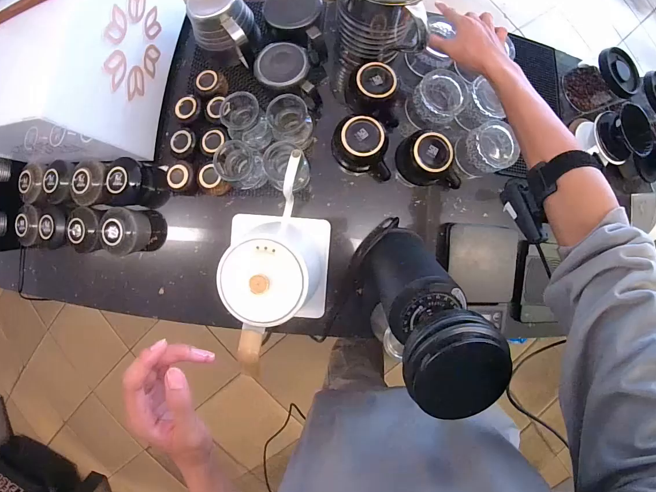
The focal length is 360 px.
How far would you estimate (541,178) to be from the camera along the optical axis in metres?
0.299

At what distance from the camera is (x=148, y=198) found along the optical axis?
535mm

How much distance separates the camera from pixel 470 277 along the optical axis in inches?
22.60

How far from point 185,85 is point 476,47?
1.550ft

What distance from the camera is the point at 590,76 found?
1.737ft

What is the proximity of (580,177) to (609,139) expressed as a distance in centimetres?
39.1

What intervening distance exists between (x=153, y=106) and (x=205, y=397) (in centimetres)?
131.5

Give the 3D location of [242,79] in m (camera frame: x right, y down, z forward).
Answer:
(-0.149, -0.281, 0.544)

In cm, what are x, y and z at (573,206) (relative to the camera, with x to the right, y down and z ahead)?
(22.3, -3.7, 26.9)

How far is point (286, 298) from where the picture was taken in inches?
14.84

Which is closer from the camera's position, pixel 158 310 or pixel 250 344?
pixel 250 344

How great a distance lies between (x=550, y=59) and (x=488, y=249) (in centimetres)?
43.9

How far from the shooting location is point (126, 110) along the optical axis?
0.416 meters

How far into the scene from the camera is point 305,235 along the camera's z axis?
1.671ft

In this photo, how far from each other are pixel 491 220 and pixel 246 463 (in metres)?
1.633

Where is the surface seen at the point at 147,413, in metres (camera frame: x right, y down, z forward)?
(-0.144, 0.130, 0.231)

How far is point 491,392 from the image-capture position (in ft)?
0.799

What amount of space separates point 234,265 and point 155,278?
27.9 centimetres

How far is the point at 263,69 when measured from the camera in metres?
0.454
